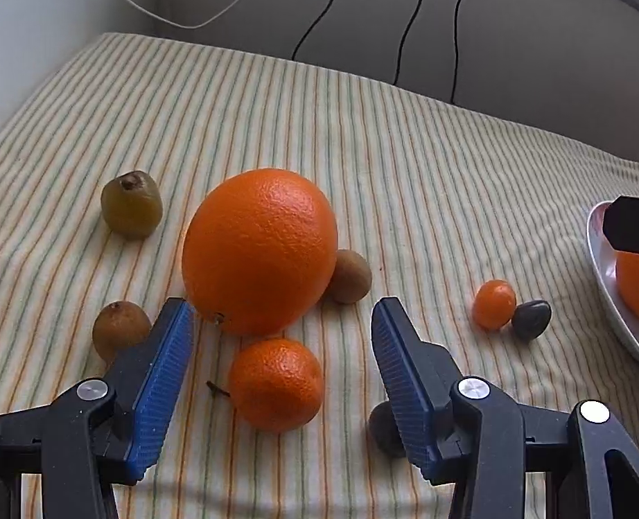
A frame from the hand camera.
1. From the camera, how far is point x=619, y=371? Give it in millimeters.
~225 millimeters
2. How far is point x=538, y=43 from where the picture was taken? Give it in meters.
~0.47 meters
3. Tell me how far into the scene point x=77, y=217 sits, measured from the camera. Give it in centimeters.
~20 centimeters
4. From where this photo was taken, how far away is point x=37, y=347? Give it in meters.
~0.16 meters
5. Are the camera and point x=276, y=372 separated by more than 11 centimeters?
yes
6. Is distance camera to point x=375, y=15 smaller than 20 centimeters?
no
